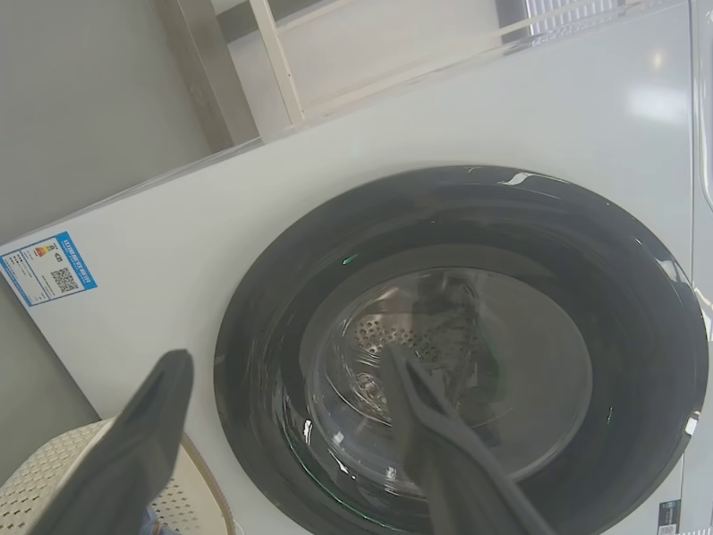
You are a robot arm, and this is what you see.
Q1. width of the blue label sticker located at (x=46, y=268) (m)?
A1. Looks like 0.065 m.

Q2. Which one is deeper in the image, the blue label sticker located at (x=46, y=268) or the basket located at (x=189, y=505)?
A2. Looks like the basket.

